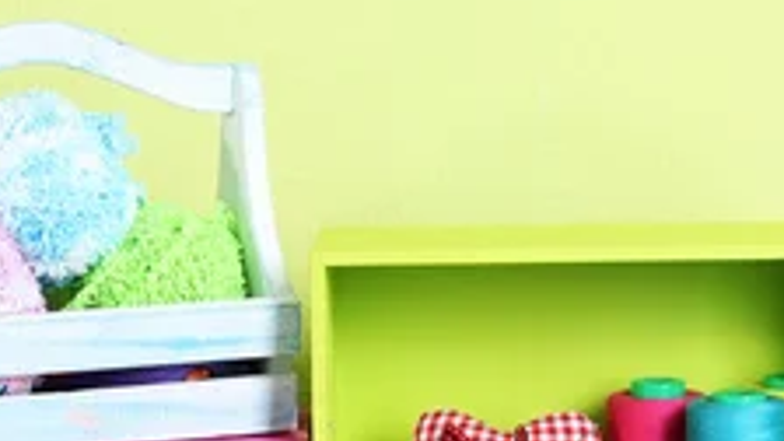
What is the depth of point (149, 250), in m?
2.49
